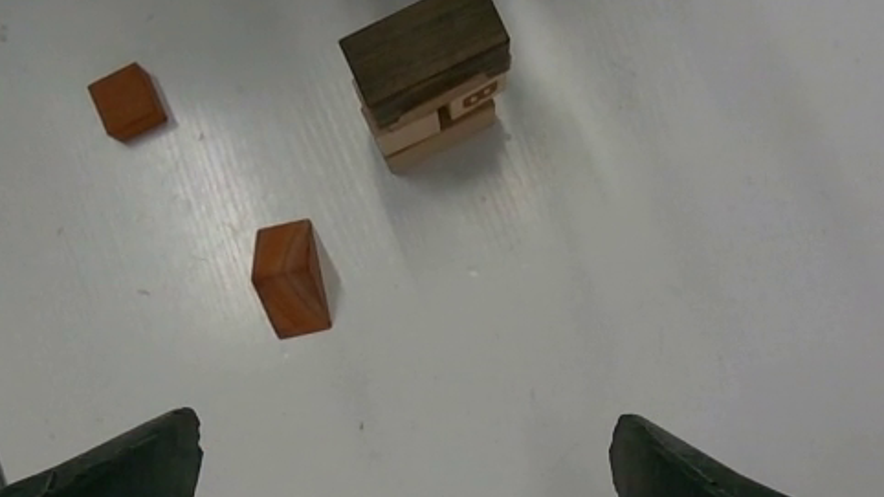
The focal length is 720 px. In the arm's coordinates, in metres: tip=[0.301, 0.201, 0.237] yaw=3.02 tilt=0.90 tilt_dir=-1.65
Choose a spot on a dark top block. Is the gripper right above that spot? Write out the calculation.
Dark top block: at (448, 39)
Where the gripper would land: (450, 385)
Offset right in the image ≈ 0.005 m
Offset up in the image ≈ 0.134 m
Image right, in the arm's axes = (cos(yaw), sin(yaw)) = (cos(3.02), sin(3.02)) = (-0.993, 0.121)
Image up, in the arm's axes = (-sin(yaw), cos(yaw)) = (-0.121, -0.993)
Move = offset right × image right + offset up × image up = 0.005 × (-0.993, 0.121) + 0.134 × (-0.121, -0.993) = (-0.021, -0.132) m
New position = tip + move = (0.301, 0.201) + (-0.021, -0.132) = (0.280, 0.069) m
Length of the move = √((-0.021)² + (-0.132)²) = 0.134 m
Lined up (within 0.02 m)? 0.134 ≥ 0.02, so no
